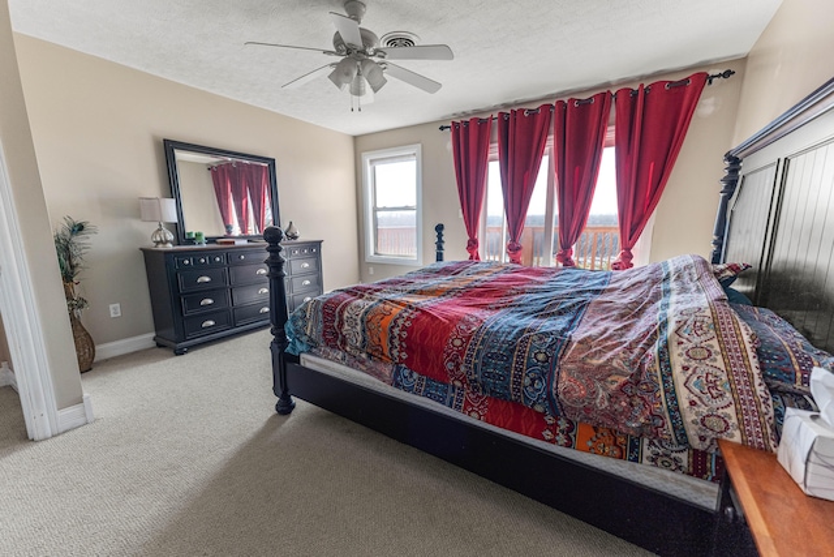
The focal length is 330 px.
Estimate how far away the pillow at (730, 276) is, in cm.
176.2
